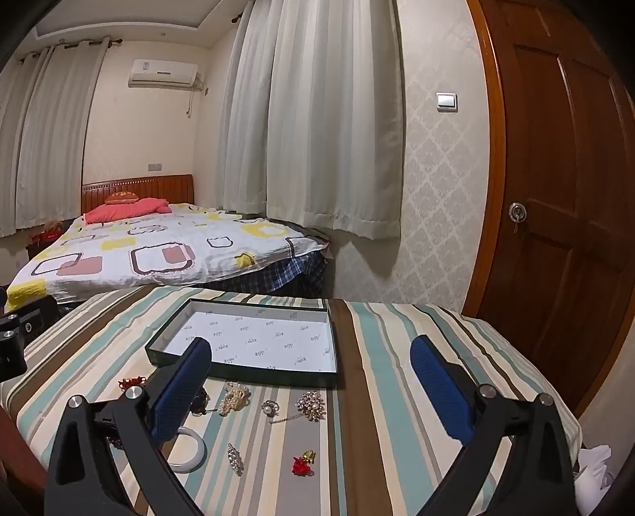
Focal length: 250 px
Prompt: If you measured from the camera, how much farther would the spot at (224, 225) be than the spot at (418, 259)? (Unit: centimetres) Leave out the unit.
Response: 35.9

Prompt: If you measured from the camera, how much farther would the spot at (110, 186) be than the spot at (240, 257)? (Unit: centimetres) Leave out the unit.
Response: 86.8

Prompt: The spot at (110, 186) from the spot at (418, 259), distance? (Unit: centimetres) Leave out the unit.
Response: 284.7

Prompt: Distance of the spot at (152, 400) from the lens? (Unit: centimetres) Leave out the unit.
Response: 5.8

Prompt: If you stretched a string from the spot at (240, 257) straight to the spot at (270, 347), how long would it be? (Unit: centimetres) Leave out the unit.
Response: 58.9

Prompt: Length of the straight line joining the spot at (152, 400) and the spot at (352, 372)? (Unit: centimetres) Leave out the unit.
Response: 37.3

Prompt: In this photo, does the spot at (352, 372) lie less than 80 centimeters from the point the shot was taken from? Answer yes or no.
Response: Yes.

Prompt: How far away from the viewer does the spot at (270, 347) sit? (Unit: centimetres) Leave out the unit.
Response: 43.5

